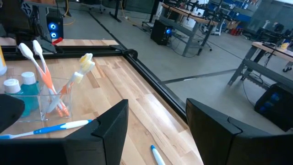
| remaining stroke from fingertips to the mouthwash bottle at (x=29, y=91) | 19 cm. |
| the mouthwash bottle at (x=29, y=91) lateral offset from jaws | 26 cm left. |
